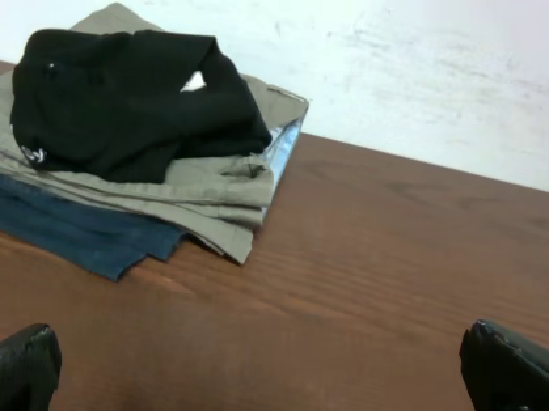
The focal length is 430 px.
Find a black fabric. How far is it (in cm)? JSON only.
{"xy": [106, 119], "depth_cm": 33.4}
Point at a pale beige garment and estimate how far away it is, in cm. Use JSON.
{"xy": [216, 189], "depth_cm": 33.6}
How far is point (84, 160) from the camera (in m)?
0.325
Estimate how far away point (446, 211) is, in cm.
51.3
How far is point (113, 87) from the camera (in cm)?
35.9
